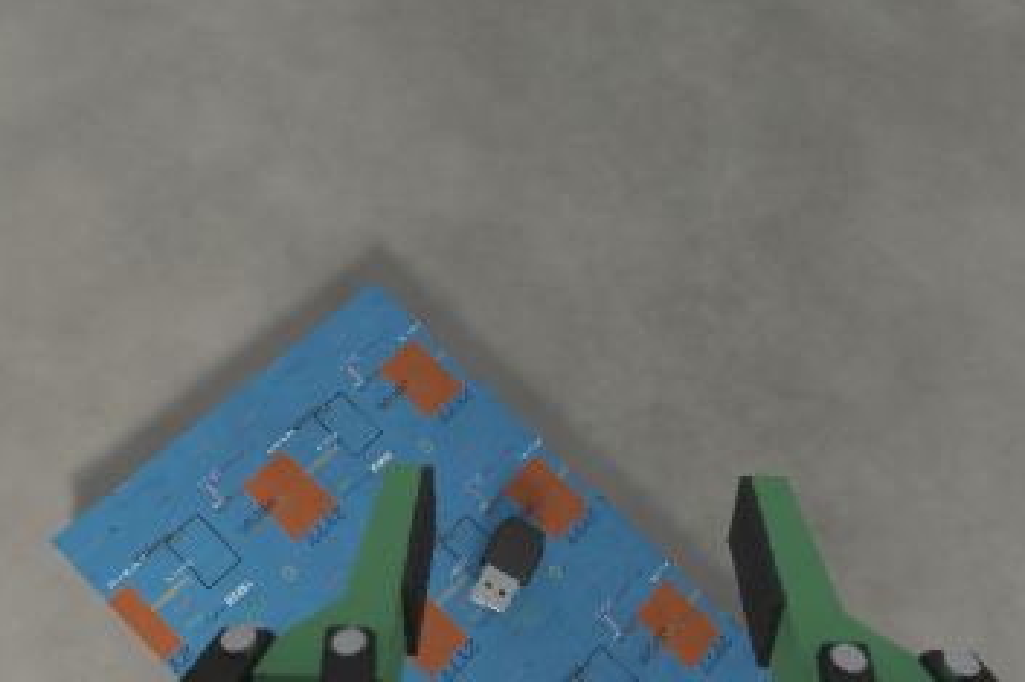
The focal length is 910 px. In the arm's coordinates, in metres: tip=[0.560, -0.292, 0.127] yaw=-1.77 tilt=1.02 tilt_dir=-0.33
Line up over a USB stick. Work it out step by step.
USB stick: pixel (506, 564)
Where the gripper would land, going straight down: (465, 618)
Offset right in the image: about 0.011 m
Offset up in the image: about 0.016 m
Image right, in the arm's axes = (cos(yaw), sin(yaw)) = (cos(-1.77), sin(-1.77)) = (-0.198, -0.980)
Image up, in the arm's axes = (-sin(yaw), cos(yaw)) = (0.980, -0.198)
Move = offset right * image right + offset up * image up = 0.011 * (-0.198, -0.980) + 0.016 * (0.980, -0.198) = (0.014, -0.014) m
New position = tip + move = (0.560, -0.292) + (0.014, -0.014) = (0.574, -0.306) m
Distance to move = sqrt(0.014^2 + (-0.014)^2) = 0.01980 m
Already lined up (within 0.02 m)? 0.01980 < 0.02, so yes
